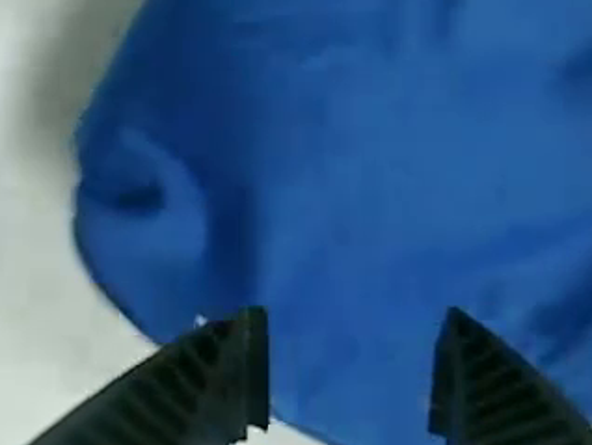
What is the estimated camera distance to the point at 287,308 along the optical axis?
0.168m

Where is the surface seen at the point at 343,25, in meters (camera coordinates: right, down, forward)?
(0.009, -0.039, 0.164)

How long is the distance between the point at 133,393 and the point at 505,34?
0.109 meters

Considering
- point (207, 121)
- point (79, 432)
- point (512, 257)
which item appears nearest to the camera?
point (79, 432)

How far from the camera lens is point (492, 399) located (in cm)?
10.8

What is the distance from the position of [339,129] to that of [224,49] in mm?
27

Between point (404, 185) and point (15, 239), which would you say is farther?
point (15, 239)

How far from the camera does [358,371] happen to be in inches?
7.17

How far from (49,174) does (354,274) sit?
0.080 meters

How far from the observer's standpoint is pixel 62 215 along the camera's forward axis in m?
0.206

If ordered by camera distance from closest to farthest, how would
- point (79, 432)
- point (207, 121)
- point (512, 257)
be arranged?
point (79, 432), point (207, 121), point (512, 257)

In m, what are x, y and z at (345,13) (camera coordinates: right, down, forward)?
(0.010, -0.041, 0.165)

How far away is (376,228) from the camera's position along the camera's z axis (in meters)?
0.173

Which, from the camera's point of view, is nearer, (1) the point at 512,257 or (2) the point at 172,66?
(2) the point at 172,66

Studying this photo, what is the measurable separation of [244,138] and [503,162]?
0.058 m

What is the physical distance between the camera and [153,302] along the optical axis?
0.164 meters

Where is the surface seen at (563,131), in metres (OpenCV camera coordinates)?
(0.059, -0.020, 0.184)

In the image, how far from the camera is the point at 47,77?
0.200m

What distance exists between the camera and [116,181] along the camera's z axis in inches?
6.57

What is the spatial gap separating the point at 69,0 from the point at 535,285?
0.127 meters

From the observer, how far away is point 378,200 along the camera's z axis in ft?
0.561
